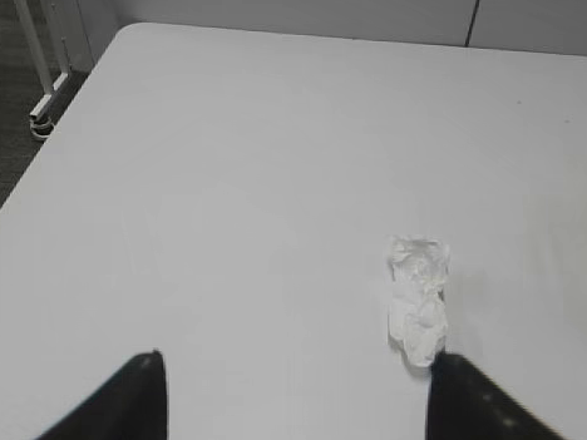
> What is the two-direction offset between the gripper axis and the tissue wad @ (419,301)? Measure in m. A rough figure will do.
0.09 m to the right, 0.12 m down.
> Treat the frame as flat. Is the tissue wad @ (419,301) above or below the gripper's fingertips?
Above.
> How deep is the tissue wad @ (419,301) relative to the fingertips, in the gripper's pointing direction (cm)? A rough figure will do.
28 cm.
